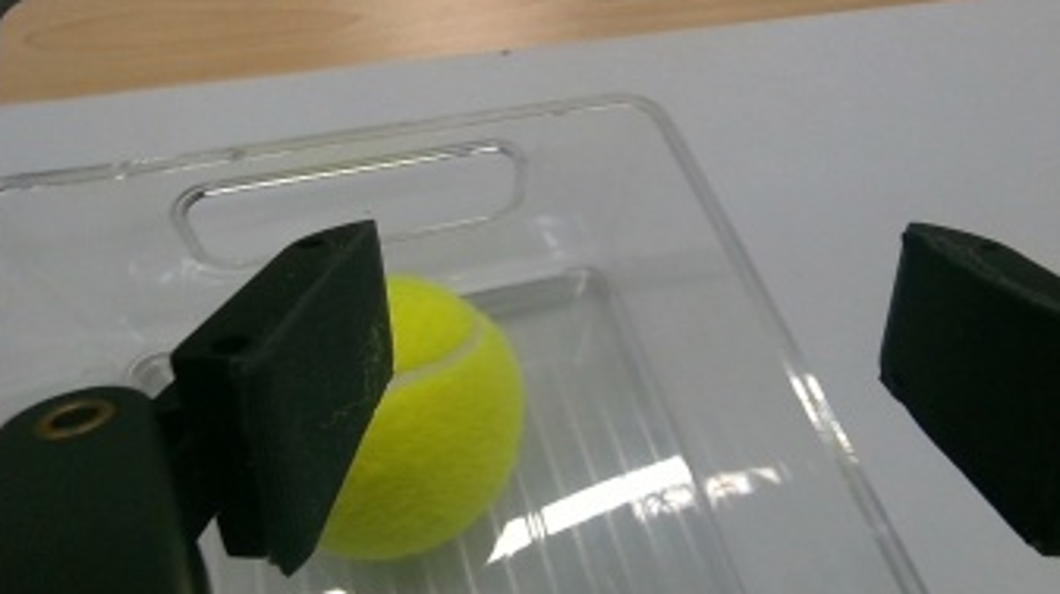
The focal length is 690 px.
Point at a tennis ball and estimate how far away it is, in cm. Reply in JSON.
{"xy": [435, 457], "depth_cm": 15.5}
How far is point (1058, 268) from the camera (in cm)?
27.7
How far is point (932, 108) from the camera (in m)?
0.321
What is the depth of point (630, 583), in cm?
19.0
